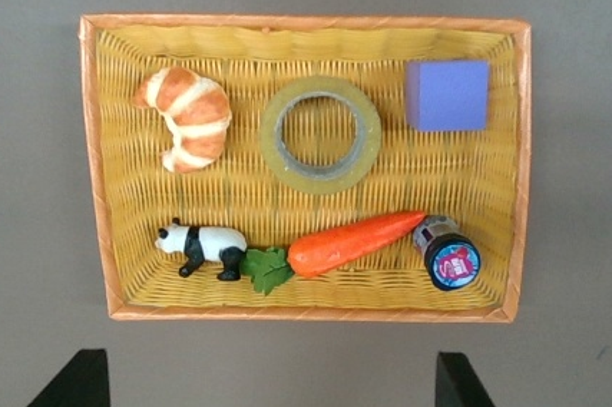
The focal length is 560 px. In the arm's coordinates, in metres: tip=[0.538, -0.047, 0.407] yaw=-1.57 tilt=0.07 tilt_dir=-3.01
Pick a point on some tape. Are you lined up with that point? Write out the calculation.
Tape: at (304, 176)
Where the gripper would land: (292, 180)
Offset right in the picture ~ 0.012 m
Offset up in the picture ~ 0.003 m
Picture right, in the arm's axes = (cos(yaw), sin(yaw)) = (cos(-1.57), sin(-1.57)) = (0.001, -1.000)
Picture up, in the arm's axes = (-sin(yaw), cos(yaw)) = (1.000, 0.001)
Move = offset right * picture right + offset up * picture up = 0.012 * (0.001, -1.000) + 0.003 * (1.000, 0.001) = (0.003, -0.012) m
Target = tip + move = (0.538, -0.047) + (0.003, -0.012) = (0.541, -0.059) m
Distance to move = sqrt(0.003**2 + (-0.012)**2) = 0.012 m
Lined up (within 0.02 m)? 0.012 < 0.02, so yes
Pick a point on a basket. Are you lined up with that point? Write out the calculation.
Basket: at (466, 175)
Where the gripper would land: (292, 180)
Offset right in the picture ~ 0.176 m
Offset up in the picture ~ -0.006 m
Picture right, in the arm's axes = (cos(yaw), sin(yaw)) = (cos(-1.57), sin(-1.57)) = (0.001, -1.000)
Picture up, in the arm's axes = (-sin(yaw), cos(yaw)) = (1.000, 0.001)
Move = offset right * picture right + offset up * picture up = 0.176 * (0.001, -1.000) + (-0.006) * (1.000, 0.001) = (-0.006, -0.176) m
Target = tip + move = (0.538, -0.047) + (-0.006, -0.176) = (0.532, -0.223) m
Distance to move = sqrt((-0.006)**2 + (-0.176)**2) = 0.176 m
Lined up (within 0.02 m)? 0.176 >= 0.02, so no
